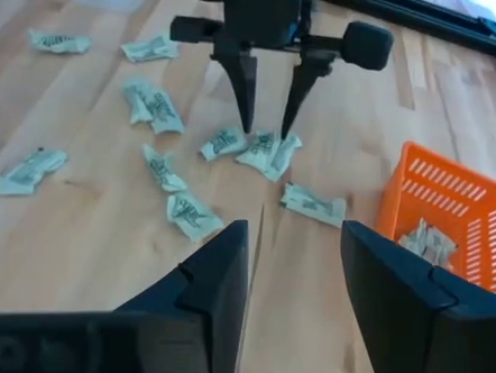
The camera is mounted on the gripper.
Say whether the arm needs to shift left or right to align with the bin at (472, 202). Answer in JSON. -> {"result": "right"}
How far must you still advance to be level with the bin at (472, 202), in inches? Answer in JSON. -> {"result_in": 9.1}
